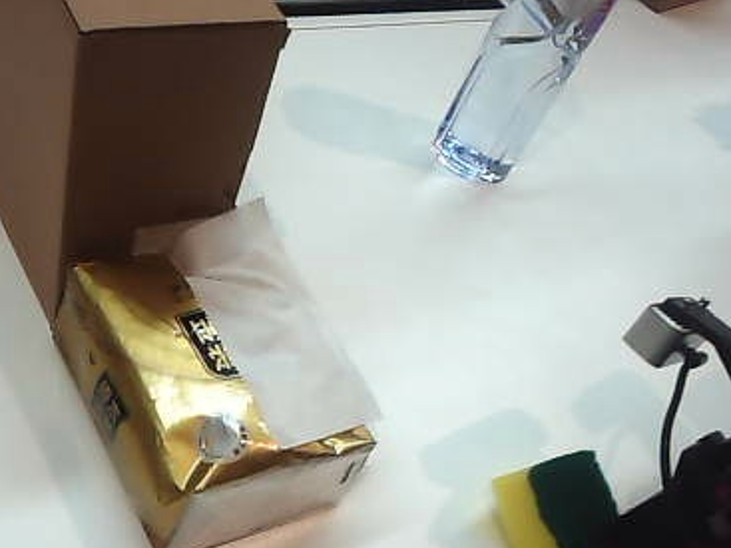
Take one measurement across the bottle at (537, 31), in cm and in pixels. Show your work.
Real span ~ 5.6 cm
Edge pixels: (504, 10), (578, 57)
Span in the image = sqrt((578 - 504)**2 + (57 - 10)**2) = 88 px
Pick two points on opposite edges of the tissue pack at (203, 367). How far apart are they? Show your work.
Real span ~ 14.1 cm
Edge pixels: (151, 255), (277, 524)
Span in the image = sqrt((277 - 151)**2 + (524 - 255)**2) = 297 px
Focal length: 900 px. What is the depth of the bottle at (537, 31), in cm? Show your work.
Distance from the camera = focal length * real span / span in the image = 900 * 5.6 / 88 = 57.3 cm
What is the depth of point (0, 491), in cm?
40.4
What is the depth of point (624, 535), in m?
0.445
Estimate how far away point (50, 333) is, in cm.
46.4
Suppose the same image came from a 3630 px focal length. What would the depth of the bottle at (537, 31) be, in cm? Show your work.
Distance from the camera = focal length * real span / span in the image = 3630 * 5.6 / 88 = 231.0 cm
